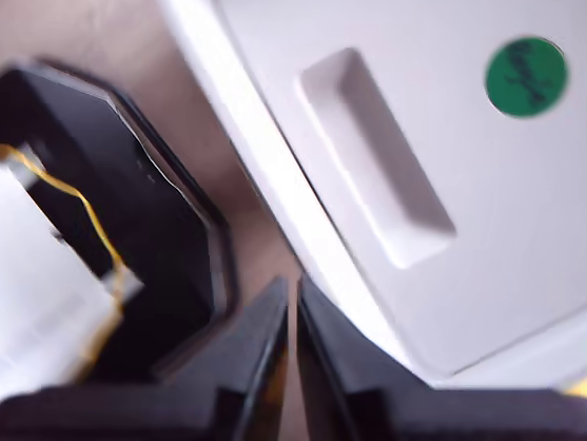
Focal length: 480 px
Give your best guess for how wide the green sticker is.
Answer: approx. 3.5 cm
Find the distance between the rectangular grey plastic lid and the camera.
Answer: approx. 21.8 cm
